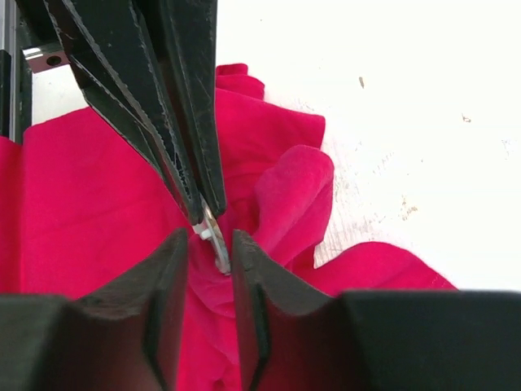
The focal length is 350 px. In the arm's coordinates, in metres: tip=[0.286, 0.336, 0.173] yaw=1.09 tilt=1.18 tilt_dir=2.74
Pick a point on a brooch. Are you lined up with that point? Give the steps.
Brooch: pixel (217, 240)
Where the gripper would land if lowered straight down: (208, 238)
Error right in the image: about 0.006 m
Error up in the image: about -0.003 m
Image right, in the arm's axes = (cos(yaw), sin(yaw)) = (cos(1.09), sin(1.09)) = (0.462, 0.887)
Image up, in the arm's axes = (-sin(yaw), cos(yaw)) = (-0.887, 0.462)
Move = error right * image right + error up * image up = 0.006 * (0.462, 0.887) + (-0.003) * (-0.887, 0.462) = (0.005, 0.004) m
New position = tip + move = (0.286, 0.336) + (0.005, 0.004) = (0.291, 0.340) m
Length of the move = sqrt(0.005^2 + 0.004^2) = 0.006 m
Lined up (within 0.02 m)? 0.006 < 0.02, so yes
